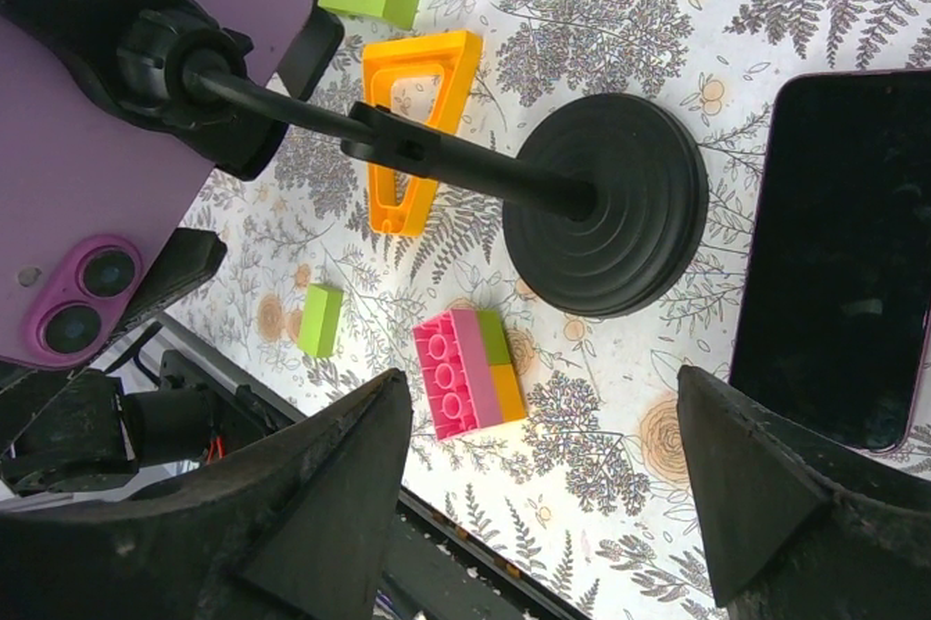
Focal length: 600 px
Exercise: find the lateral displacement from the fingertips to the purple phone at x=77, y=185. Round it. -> left 12 cm
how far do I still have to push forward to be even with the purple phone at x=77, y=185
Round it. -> 4 cm
